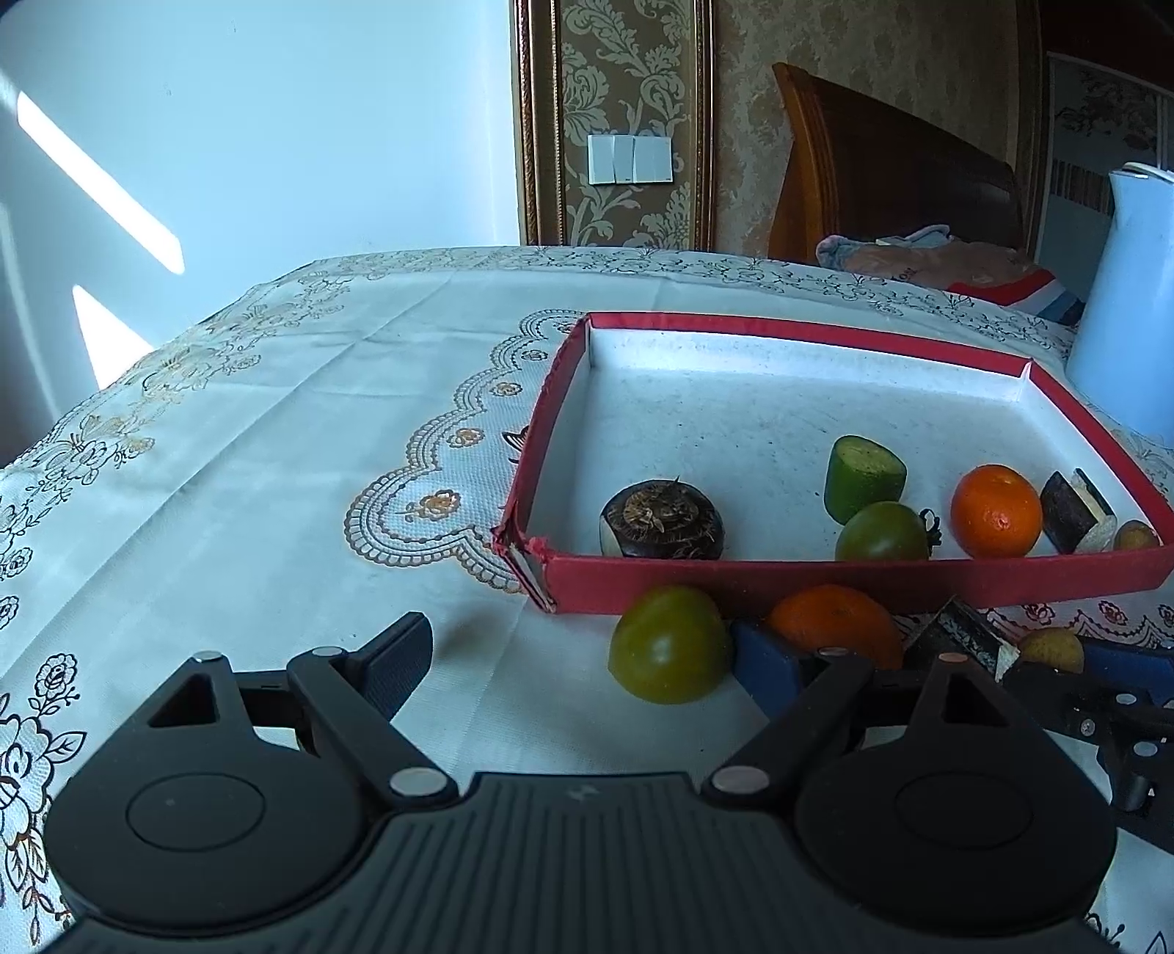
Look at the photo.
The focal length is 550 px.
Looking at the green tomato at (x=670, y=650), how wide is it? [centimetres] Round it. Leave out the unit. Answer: 3
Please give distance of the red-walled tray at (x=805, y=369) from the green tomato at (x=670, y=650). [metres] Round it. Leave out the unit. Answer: 0.23
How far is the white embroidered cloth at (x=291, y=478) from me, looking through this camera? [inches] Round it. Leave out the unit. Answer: 10
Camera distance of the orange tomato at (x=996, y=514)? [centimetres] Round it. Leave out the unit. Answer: 17
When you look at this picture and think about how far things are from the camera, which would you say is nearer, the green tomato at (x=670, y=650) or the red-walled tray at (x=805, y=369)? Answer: green tomato
